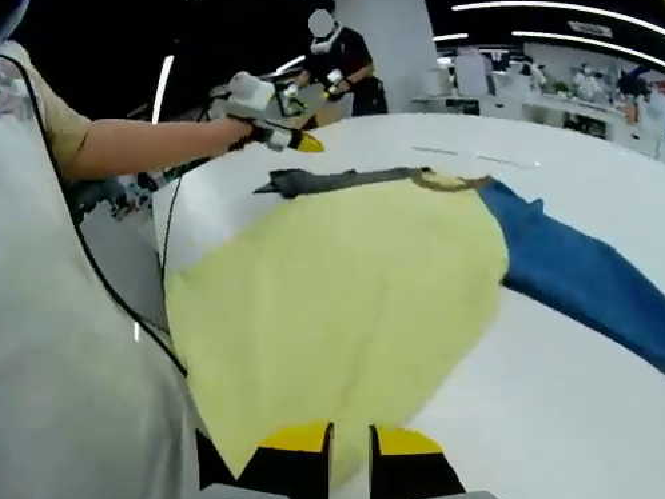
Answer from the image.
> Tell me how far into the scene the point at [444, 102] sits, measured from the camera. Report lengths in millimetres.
2580 mm
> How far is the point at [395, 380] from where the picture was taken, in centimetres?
15.9 cm
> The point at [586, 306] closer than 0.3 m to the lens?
Yes
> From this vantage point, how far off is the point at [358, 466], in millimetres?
117 mm
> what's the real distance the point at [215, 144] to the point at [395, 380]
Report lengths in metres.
0.403 m
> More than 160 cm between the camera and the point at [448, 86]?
Yes
